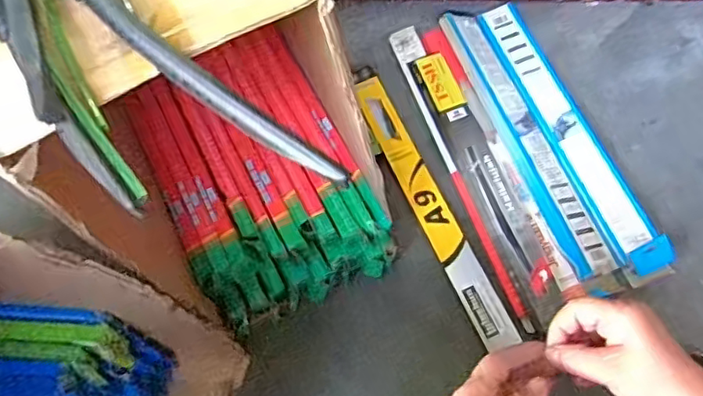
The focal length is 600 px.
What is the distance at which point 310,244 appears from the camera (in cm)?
87.4

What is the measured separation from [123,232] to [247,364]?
0.255m

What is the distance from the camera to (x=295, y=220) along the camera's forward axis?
870 mm

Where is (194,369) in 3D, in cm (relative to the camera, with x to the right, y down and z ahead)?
(-23.3, 25.9, 94.4)

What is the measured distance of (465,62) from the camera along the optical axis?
1.022m

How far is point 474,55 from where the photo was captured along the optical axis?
1.018 m

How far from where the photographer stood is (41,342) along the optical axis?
0.728 meters

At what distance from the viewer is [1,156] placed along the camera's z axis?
47.4cm

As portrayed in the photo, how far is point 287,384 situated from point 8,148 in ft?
1.737

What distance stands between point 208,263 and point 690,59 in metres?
0.867

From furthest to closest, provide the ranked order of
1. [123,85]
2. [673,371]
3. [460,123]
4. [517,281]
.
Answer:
[460,123] → [517,281] → [123,85] → [673,371]

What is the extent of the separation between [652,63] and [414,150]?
453 millimetres

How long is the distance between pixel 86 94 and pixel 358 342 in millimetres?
566

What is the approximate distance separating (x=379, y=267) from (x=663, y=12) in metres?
0.707

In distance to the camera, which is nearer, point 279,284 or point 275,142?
point 275,142

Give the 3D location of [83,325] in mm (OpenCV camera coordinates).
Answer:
(-304, 147, 737)

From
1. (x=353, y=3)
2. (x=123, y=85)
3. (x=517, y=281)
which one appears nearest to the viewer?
(x=123, y=85)

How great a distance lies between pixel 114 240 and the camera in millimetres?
898

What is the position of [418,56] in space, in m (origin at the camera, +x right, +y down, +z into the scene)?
(0.121, -0.248, 1.057)

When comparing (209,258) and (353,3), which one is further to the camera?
(353,3)

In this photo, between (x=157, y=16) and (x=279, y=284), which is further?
(x=279, y=284)

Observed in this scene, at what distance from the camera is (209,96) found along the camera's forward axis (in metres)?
0.439

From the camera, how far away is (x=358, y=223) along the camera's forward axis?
33.26 inches
